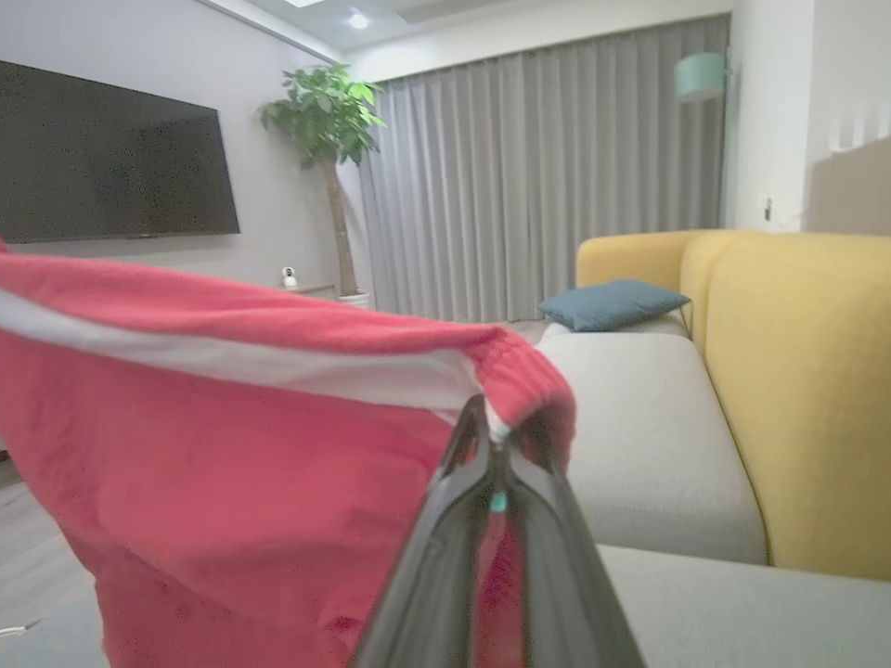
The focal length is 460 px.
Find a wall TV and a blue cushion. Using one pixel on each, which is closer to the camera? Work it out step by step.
Wall TV: at (91, 154), depth ≈ 204.5 cm
Blue cushion: at (611, 305), depth ≈ 175.9 cm
Comparison: 175.9 < 204.5
Closer to the camera: blue cushion
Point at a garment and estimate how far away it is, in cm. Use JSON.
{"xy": [225, 464], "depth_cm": 13.1}
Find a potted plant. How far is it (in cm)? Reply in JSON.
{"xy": [323, 120], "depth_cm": 317.0}
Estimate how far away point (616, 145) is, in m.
3.44
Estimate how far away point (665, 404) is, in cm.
97.3
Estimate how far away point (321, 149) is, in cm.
327.0
